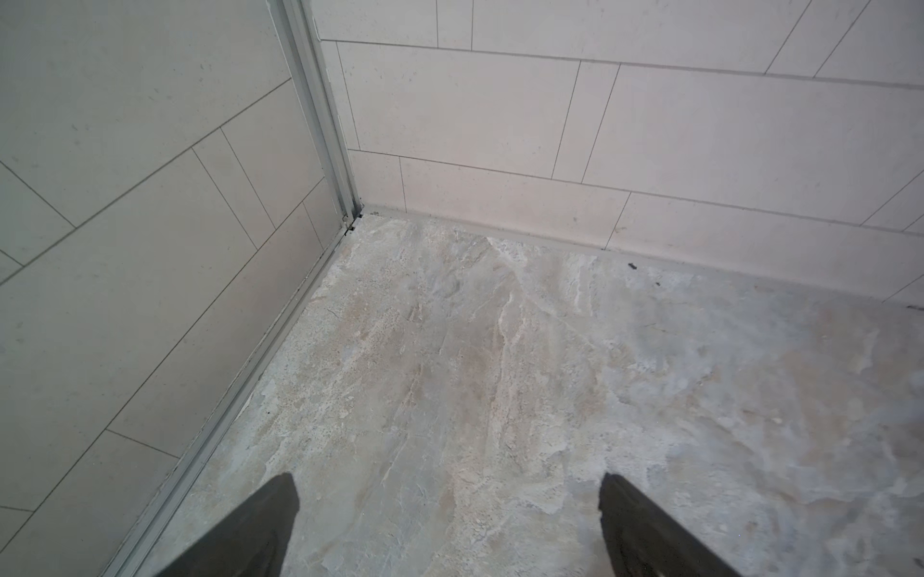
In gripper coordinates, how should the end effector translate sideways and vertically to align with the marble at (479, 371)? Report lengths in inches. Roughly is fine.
1 right; 5 down
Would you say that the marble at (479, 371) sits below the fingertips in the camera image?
no
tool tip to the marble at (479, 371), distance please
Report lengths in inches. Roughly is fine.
9
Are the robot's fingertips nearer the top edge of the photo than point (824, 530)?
yes
